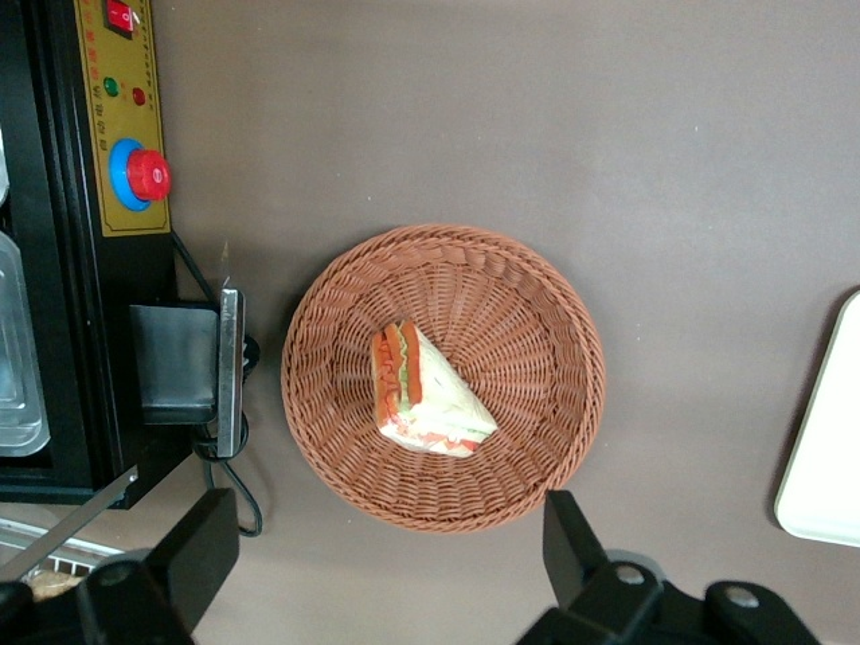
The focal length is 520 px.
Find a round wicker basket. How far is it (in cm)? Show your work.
Pixel: (538, 323)
Edge pixels: (281, 378), (604, 378)
Apparent span = 604 - 281 = 323 px
Actual span ~ 29.0 cm
Depth = focal length * actual span / apparent span = 520 * 29.0 / 323 = 46.7 cm
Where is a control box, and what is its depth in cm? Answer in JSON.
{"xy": [122, 120], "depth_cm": 41.9}
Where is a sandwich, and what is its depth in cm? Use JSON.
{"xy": [423, 397], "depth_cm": 39.8}
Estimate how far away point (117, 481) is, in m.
0.416
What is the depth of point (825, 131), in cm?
45.8
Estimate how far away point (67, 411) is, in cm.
39.0
